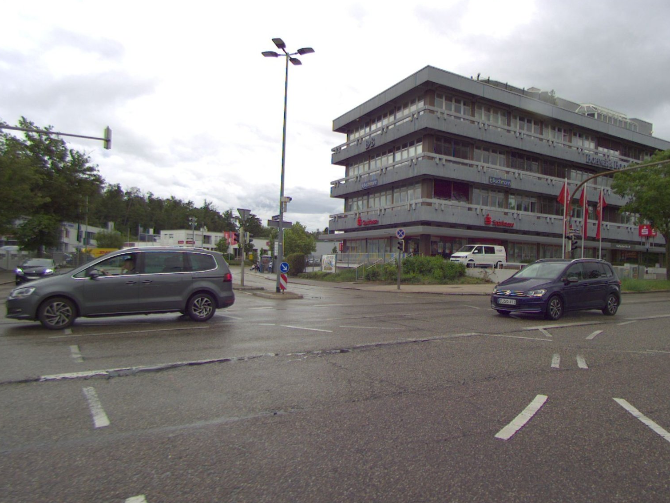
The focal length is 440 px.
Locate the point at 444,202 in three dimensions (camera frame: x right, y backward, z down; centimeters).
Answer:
(1013, -4027, -438)

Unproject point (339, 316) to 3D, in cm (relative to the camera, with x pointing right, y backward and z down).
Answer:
(13, -1113, 160)

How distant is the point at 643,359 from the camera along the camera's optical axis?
6.46m

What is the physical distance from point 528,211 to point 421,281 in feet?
66.7

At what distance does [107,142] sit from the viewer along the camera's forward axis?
18.7m

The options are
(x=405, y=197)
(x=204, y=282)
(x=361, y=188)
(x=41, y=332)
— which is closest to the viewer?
(x=41, y=332)

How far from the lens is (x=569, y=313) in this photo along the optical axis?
464 inches

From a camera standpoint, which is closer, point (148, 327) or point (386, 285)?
point (148, 327)

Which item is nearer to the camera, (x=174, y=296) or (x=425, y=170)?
(x=174, y=296)

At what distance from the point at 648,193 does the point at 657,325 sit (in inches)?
912

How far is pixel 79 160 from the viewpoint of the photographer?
42.1 m

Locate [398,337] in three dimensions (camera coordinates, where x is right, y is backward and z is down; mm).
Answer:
(1207, -8226, 1562)

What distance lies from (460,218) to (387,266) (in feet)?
39.1

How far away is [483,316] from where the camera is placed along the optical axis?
1139 cm

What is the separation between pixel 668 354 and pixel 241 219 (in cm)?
2066

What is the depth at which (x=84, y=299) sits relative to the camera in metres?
9.56

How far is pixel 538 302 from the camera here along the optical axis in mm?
11793

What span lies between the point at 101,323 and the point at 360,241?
40882 millimetres

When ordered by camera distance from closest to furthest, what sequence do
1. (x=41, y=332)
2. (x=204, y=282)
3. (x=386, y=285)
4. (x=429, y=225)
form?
(x=41, y=332), (x=204, y=282), (x=386, y=285), (x=429, y=225)

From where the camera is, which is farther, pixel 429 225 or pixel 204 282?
pixel 429 225

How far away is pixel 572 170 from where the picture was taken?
49.4 m

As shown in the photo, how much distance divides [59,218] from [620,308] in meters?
47.4

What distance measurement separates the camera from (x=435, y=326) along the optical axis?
954 centimetres
